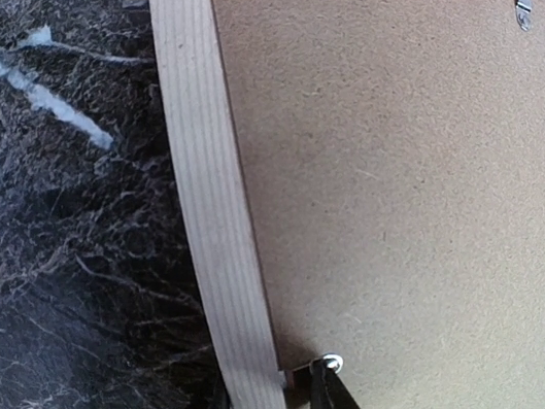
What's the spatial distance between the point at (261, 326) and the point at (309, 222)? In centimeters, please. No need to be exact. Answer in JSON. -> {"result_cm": 3}
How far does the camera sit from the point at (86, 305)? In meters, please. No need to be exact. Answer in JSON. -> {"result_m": 0.09}
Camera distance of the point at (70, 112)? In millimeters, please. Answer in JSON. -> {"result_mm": 85}
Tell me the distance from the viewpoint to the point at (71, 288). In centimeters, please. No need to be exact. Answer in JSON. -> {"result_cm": 9}
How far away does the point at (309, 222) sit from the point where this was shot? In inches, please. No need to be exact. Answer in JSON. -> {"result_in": 4}
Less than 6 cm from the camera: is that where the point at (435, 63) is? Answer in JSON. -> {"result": false}
